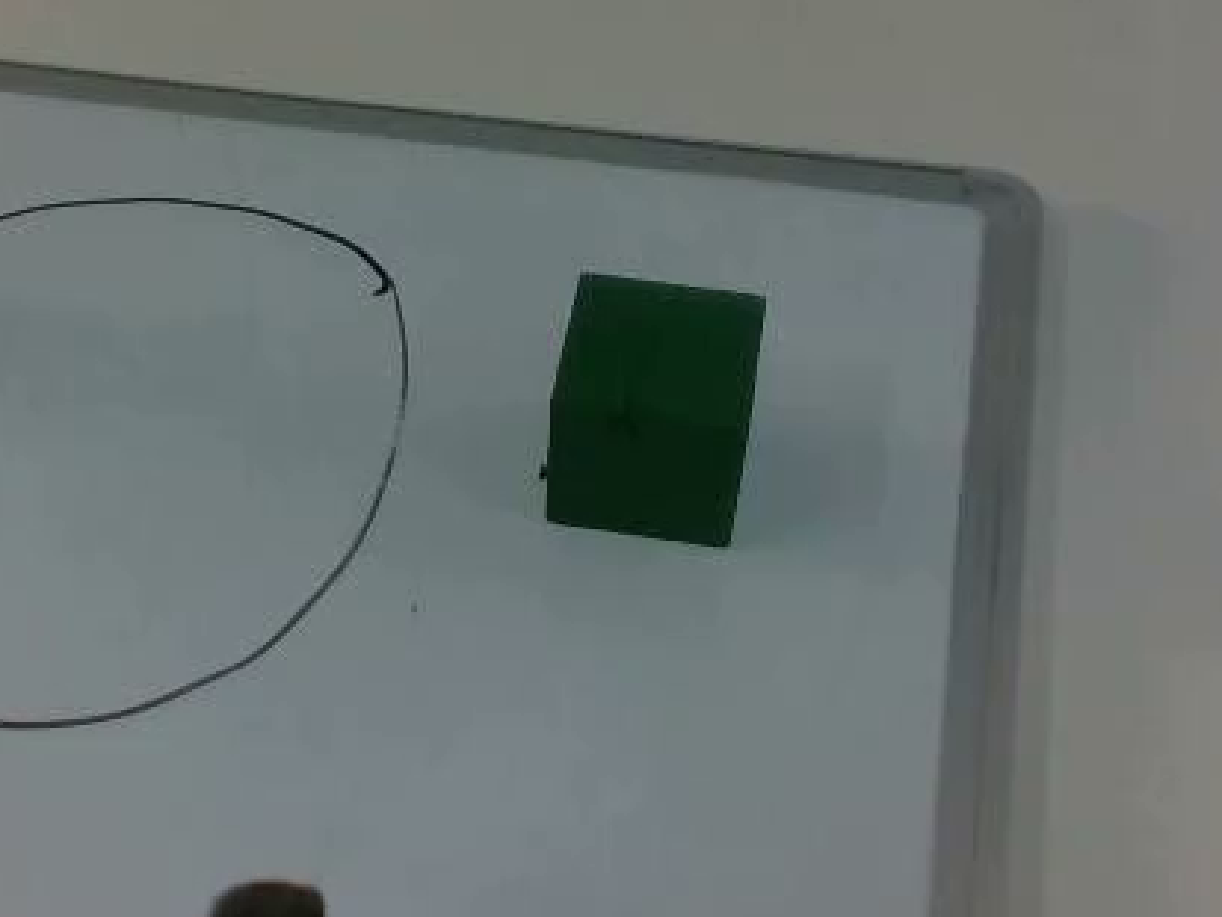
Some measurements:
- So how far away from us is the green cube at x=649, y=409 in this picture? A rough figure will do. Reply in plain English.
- Relative to the camera, the green cube at x=649, y=409 sits at a depth of 44 centimetres.
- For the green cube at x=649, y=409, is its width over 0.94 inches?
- Yes.
